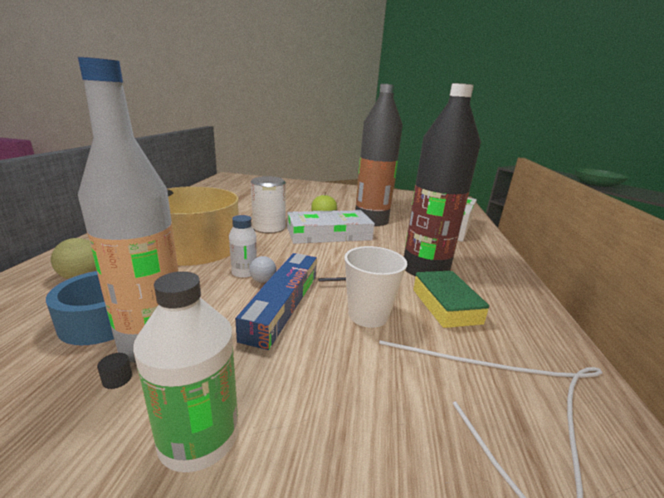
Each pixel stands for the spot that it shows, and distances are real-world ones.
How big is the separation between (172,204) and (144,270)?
38.5cm

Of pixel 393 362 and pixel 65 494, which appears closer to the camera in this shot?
pixel 65 494

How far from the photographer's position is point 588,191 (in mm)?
708

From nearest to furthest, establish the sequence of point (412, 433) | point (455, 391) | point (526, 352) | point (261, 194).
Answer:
point (412, 433), point (455, 391), point (526, 352), point (261, 194)

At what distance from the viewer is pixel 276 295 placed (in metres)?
0.452

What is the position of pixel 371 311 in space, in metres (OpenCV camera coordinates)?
(0.052, 0.083, 0.450)

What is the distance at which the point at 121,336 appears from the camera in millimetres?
368

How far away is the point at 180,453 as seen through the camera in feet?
0.877

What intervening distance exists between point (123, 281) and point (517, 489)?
0.398 m

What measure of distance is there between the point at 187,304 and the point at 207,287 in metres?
0.308

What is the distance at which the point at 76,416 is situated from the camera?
316 millimetres

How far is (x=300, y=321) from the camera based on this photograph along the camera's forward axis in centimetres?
46.7

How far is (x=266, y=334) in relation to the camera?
402mm

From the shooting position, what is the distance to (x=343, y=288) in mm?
554

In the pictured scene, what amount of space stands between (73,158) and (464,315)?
757mm

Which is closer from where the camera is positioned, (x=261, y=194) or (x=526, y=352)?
(x=526, y=352)

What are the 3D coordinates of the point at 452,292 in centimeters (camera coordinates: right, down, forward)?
(17.7, 6.4, 49.8)
